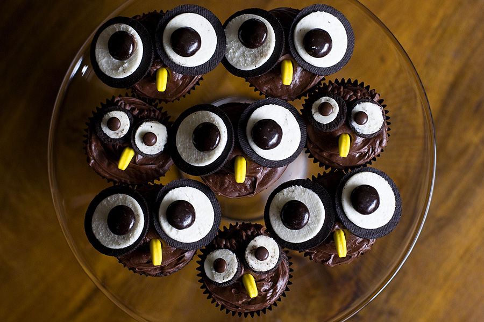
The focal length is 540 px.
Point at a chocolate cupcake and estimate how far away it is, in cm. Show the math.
Location: (287, 48)
Endpoints: (225, 53), (353, 42)
Size in the image = sqrt((353 - 225)^2 + (53 - 42)^2) = 128 px
Physical size ≈ 8.4 cm
Distance = focal length * physical size / size in the image = 540 * 8.4 / 128 = 35.4 cm
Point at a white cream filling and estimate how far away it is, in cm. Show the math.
Location: (384, 200)
Endpoints: (357, 173), (381, 226)
Size in the image = sqrt((381 - 357)^2 + (226 - 173)^2) = 58 px
Physical size ≈ 3.7 cm
Distance = focal length * physical size / size in the image = 540 * 3.7 / 58 = 34.4 cm
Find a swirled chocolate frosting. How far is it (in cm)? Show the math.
Location: (253, 168)
Endpoints: (233, 103), (244, 196)
Size in the image = sqrt((244 - 233)^2 + (196 - 103)^2) = 94 px
Physical size ≈ 6.4 cm
Distance = focal length * physical size / size in the image = 540 * 6.4 / 94 = 36.8 cm
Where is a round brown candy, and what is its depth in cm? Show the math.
Location: (267, 134)
Endpoints: (258, 121), (275, 146)
Size in the image = sqrt((275 - 258)^2 + (146 - 121)^2) = 30 px
Physical size ≈ 1.9 cm
Distance = focal length * physical size / size in the image = 540 * 1.9 / 30 = 34.2 cm
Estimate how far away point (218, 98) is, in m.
0.398
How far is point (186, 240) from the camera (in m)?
0.339
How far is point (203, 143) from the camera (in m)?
0.331
